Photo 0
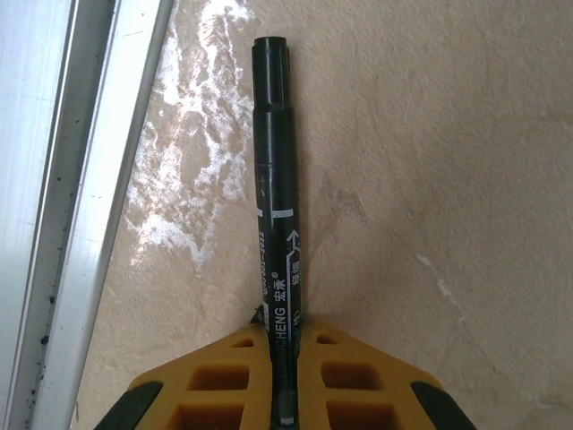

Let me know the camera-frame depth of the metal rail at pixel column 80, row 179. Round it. 9 cm
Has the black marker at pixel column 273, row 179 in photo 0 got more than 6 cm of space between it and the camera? yes
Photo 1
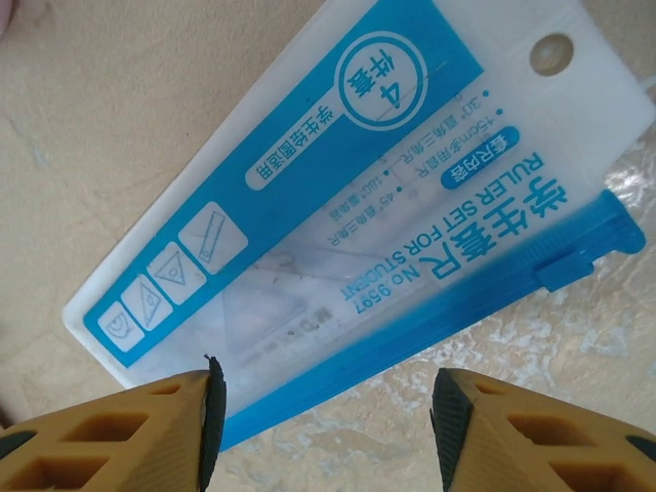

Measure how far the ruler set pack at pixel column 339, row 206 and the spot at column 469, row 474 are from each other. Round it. 6 cm
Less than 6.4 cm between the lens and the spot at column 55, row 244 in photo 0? no
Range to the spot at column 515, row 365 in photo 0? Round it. 9 cm
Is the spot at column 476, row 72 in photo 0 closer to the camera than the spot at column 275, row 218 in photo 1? yes
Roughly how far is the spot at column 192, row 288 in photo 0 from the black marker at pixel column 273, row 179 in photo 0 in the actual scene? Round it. 4 cm
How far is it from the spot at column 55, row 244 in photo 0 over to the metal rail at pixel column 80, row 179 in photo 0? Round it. 2 cm
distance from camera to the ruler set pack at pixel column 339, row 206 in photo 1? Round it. 11 cm
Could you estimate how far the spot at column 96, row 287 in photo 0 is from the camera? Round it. 10 cm
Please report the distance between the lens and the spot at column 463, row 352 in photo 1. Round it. 12 cm
